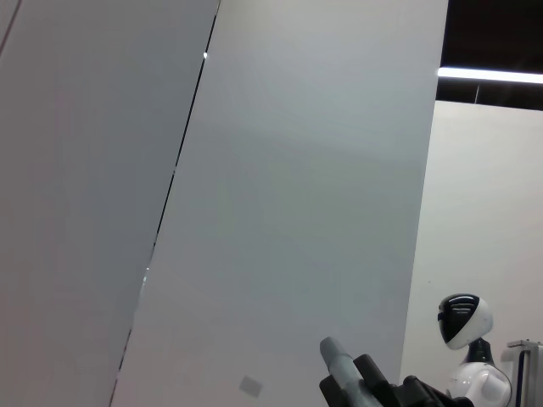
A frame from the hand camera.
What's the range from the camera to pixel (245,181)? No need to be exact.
0.83m.
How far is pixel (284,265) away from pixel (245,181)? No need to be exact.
0.15m.
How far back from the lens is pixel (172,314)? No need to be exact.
0.78m.
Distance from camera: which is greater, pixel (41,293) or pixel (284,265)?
Pixel (284,265).
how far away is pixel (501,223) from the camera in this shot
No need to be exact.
2.49m.
